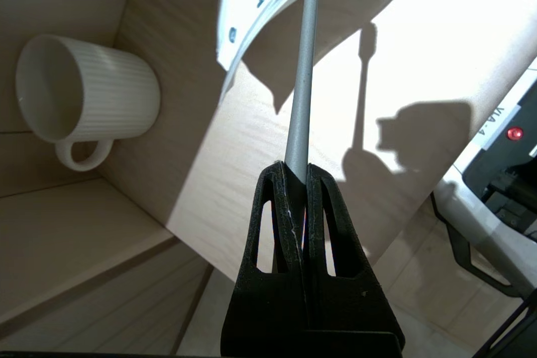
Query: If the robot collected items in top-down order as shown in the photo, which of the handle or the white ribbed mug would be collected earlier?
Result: the white ribbed mug
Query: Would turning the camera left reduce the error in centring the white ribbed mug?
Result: yes
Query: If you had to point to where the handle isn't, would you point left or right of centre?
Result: right
